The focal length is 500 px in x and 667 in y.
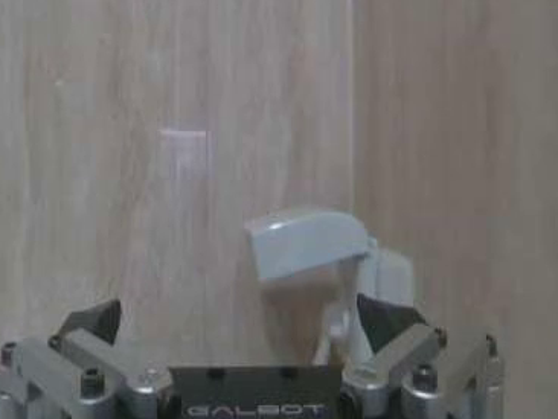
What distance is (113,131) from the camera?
539 millimetres

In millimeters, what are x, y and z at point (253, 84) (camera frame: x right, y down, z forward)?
(-31, -110, 577)

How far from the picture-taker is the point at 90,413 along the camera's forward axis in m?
0.114

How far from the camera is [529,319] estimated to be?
13.35 inches

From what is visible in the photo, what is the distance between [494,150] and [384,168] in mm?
180

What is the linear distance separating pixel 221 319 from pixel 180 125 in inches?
6.74

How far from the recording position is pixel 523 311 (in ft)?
1.132

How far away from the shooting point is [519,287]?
1.139ft

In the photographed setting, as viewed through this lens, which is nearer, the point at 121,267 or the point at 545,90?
the point at 545,90

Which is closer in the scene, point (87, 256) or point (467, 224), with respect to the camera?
point (467, 224)

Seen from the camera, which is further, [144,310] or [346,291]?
[144,310]

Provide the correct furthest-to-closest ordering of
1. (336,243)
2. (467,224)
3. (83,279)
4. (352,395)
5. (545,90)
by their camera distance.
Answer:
(83,279), (336,243), (467,224), (545,90), (352,395)

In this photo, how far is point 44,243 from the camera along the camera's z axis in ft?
1.703

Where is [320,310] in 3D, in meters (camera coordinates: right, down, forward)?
(0.046, 0.086, 0.581)

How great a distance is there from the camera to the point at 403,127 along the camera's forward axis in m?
0.498

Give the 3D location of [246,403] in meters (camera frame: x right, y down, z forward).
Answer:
(-0.009, 0.037, 0.129)

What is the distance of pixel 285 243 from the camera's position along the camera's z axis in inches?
17.55

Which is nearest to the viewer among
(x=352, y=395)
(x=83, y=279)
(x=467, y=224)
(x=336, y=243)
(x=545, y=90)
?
(x=352, y=395)

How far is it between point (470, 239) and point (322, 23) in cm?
28.9

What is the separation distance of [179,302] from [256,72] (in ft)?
0.718

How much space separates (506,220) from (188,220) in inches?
12.81

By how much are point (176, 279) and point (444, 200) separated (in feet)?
0.941

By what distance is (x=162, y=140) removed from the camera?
551 mm
